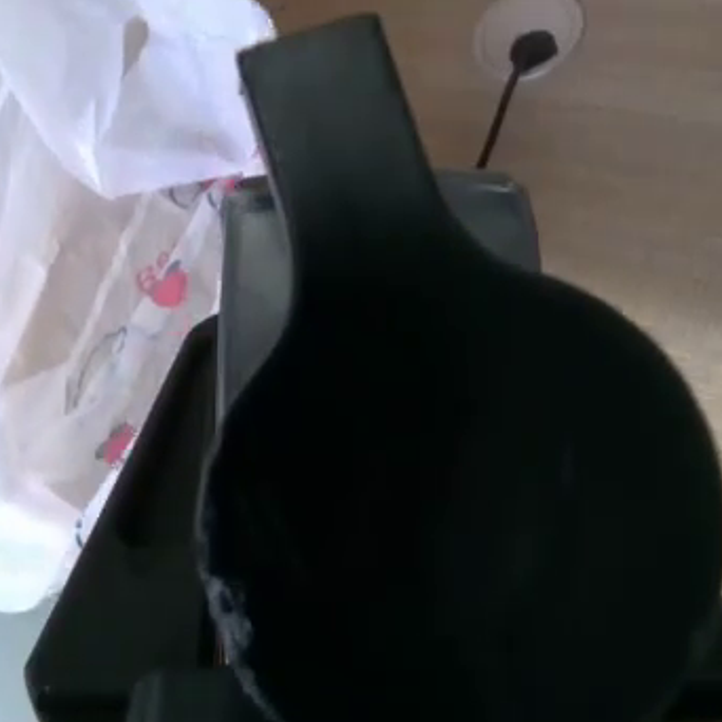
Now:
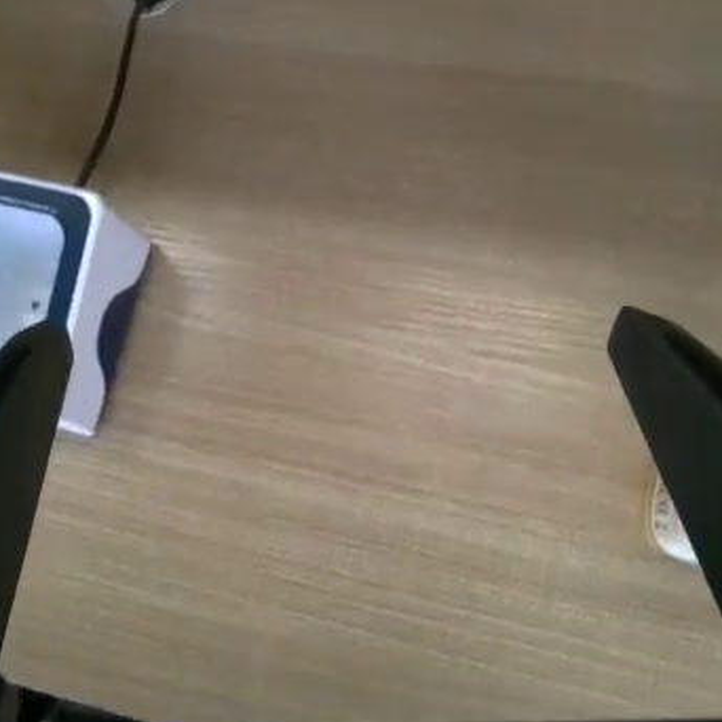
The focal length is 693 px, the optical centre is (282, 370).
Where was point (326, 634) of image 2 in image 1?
out of view
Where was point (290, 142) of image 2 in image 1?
[678, 225]
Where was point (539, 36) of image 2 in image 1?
out of view
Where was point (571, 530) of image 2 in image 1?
out of view
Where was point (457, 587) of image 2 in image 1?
out of view
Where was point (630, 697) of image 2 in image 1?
out of view
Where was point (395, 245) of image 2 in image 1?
out of view
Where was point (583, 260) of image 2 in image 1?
out of view
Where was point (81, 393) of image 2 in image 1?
hidden
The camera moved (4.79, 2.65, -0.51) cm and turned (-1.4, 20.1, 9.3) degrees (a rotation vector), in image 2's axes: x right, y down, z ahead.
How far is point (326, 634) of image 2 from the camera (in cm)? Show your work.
Match in image 1: out of view, so can't triangulate
Depth by eye ≈ 32.6 cm
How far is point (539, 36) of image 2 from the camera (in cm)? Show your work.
Match in image 1: out of view, so can't triangulate
Depth by eye ≈ 37.4 cm
